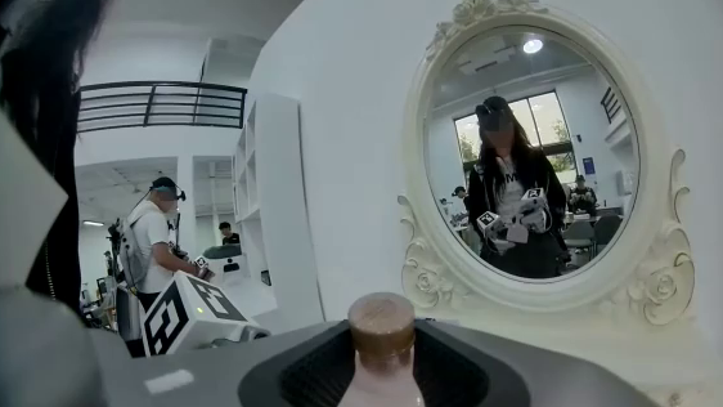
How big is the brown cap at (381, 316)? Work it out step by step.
True size: about 2.9 cm
Edge pixels: (376, 293), (390, 358)
Size in the image = sqrt((390 - 376)^2 + (358 - 293)^2) = 66 px
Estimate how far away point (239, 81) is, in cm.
258.9
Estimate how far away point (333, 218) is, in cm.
84.4
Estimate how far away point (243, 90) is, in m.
2.559
